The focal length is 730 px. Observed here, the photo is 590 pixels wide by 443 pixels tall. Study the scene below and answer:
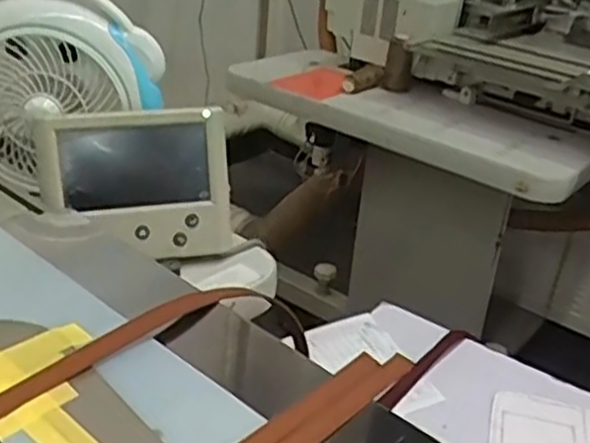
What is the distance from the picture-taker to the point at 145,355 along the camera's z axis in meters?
0.509

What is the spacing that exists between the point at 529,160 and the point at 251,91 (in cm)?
62.5

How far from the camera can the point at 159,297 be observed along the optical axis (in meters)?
0.591

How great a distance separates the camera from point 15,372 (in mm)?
478

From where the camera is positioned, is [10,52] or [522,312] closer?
[10,52]

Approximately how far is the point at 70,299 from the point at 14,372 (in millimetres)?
94

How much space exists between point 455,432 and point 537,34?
96.8 cm

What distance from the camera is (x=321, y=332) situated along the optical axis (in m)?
1.111

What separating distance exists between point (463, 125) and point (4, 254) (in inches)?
39.25

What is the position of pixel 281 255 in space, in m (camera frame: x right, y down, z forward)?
(-0.038, 0.093, 2.008)

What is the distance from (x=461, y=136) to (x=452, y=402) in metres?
0.536

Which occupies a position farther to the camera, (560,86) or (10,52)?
(560,86)

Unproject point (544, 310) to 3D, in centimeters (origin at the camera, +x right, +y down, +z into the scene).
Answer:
(68.7, 24.4, 198.9)

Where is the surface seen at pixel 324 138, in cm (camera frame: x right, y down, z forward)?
(6.3, -17.4, 154.2)

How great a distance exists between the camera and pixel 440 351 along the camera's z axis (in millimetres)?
1108

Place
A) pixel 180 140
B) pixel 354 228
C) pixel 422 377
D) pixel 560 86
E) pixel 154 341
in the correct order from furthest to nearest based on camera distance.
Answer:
pixel 354 228, pixel 560 86, pixel 422 377, pixel 180 140, pixel 154 341

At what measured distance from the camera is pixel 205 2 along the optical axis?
247.5 centimetres

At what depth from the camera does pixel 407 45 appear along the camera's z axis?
145.8cm

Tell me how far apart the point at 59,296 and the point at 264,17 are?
7.708 feet

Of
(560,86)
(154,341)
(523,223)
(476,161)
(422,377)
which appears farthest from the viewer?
(523,223)

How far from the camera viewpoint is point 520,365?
1.069 m

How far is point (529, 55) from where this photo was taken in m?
1.475
